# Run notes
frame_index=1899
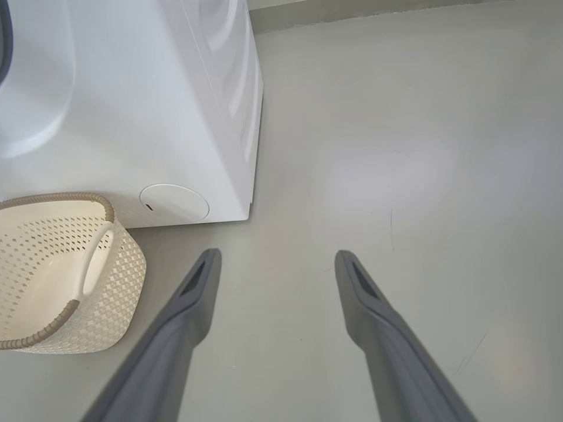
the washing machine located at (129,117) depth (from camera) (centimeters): 31.9
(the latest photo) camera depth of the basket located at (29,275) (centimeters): 50.9
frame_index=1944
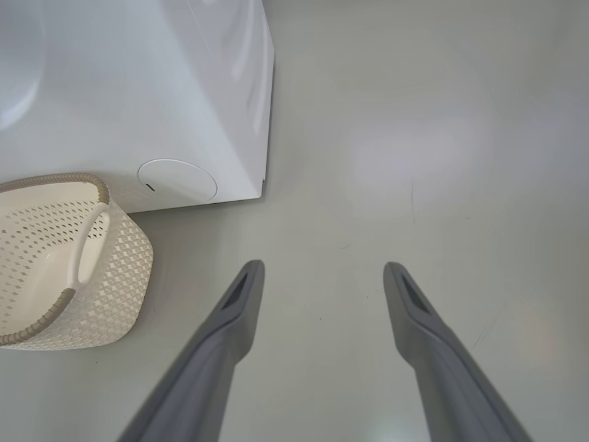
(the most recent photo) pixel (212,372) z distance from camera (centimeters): 6.5
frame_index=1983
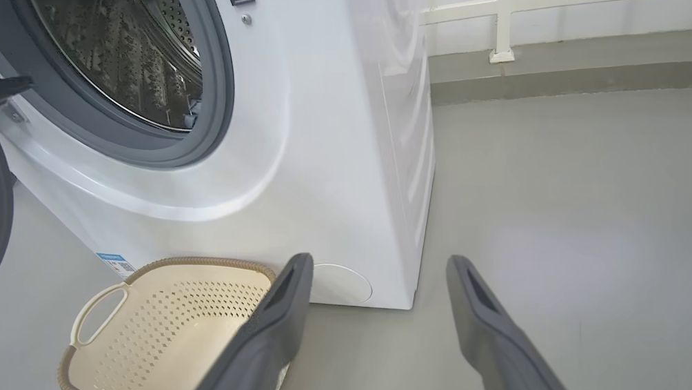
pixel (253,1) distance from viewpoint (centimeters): 29.0
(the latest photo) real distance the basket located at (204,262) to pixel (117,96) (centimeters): 27.6
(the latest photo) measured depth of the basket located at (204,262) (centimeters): 54.8
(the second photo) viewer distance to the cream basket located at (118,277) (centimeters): 39.8
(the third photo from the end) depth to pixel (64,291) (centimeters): 49.9
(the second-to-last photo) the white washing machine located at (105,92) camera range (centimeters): 31.9
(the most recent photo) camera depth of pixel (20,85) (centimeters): 42.1
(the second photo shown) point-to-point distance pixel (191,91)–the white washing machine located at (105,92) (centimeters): 8.8
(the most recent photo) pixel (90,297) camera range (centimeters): 75.8
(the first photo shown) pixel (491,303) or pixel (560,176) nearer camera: pixel (491,303)
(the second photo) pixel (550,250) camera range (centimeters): 37.5
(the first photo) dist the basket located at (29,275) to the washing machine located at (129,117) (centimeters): 42.0
